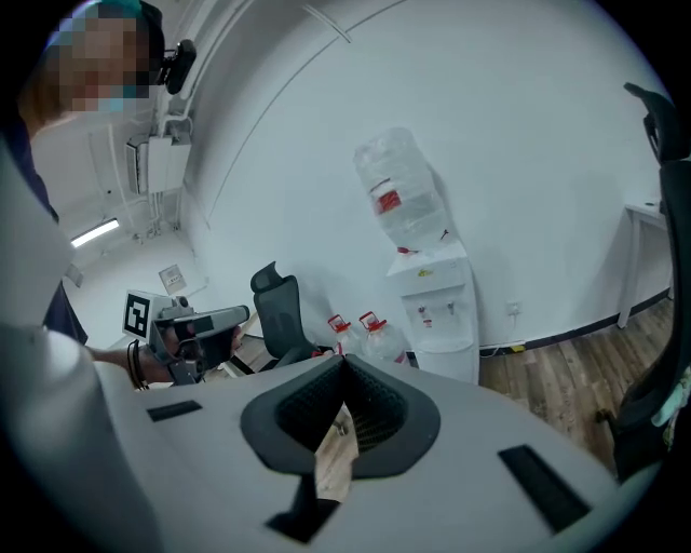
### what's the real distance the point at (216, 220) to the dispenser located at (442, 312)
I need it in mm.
~2488mm.

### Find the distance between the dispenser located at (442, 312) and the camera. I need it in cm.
~58cm.

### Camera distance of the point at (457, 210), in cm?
~63cm.

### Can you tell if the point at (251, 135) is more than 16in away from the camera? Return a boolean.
True

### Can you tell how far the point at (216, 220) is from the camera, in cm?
~173cm.

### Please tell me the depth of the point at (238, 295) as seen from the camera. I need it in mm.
~2277mm.

